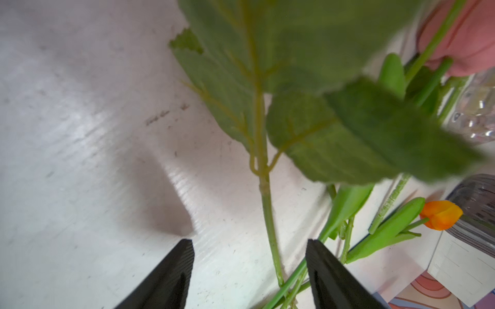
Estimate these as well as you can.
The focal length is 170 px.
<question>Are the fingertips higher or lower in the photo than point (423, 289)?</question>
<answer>higher</answer>
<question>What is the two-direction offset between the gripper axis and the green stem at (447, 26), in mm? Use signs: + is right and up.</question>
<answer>(101, 102)</answer>
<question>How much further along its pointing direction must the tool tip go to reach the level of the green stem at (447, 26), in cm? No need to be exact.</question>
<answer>4</answer>
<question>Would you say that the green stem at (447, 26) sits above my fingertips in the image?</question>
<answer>yes</answer>
